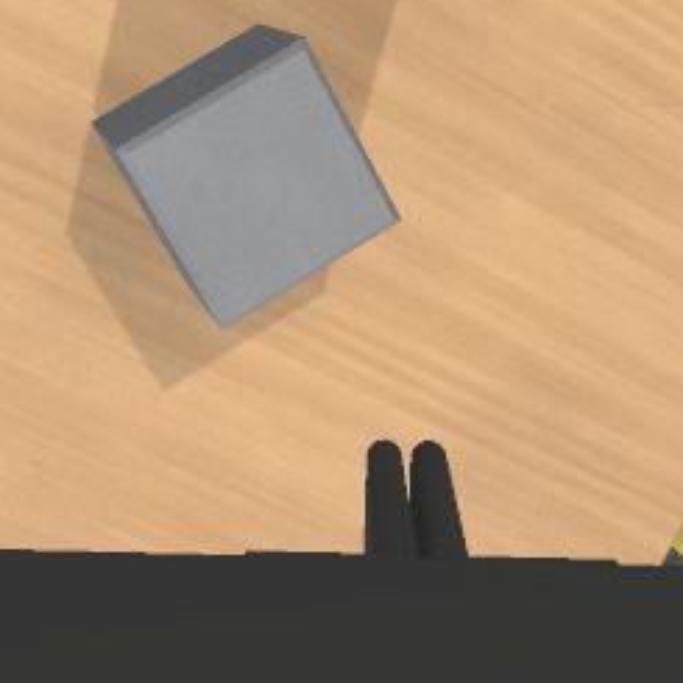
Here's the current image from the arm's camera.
Q1. Need the farther of the spot at 492,486 and the spot at 12,269 from the camera.
A1. It would be the spot at 492,486.

Q2. Need the farther of the cube at 249,171 and the spot at 82,411 from the camera.
A2. It would be the spot at 82,411.

Q3. Need the farther of the spot at 659,492 and the spot at 76,416 from the camera.
A3. It would be the spot at 659,492.

Q4. distance from camera to the spot at 126,216 in centimetres?
A4. About 22.0 centimetres from the camera.

Q5. Tell me how far into the scene the spot at 606,73 sits, measured from the camera. I need it in centimetres.
A5. I'd estimate 23.6 centimetres.

Q6. I'm wondering how far the spot at 76,416 is from the cube at 249,171. I need it in centimetres.
A6. The distance is about 5.6 centimetres.

Q7. So how far is the spot at 492,486 from the spot at 82,411 in centimetres?
A7. roughly 7.2 centimetres

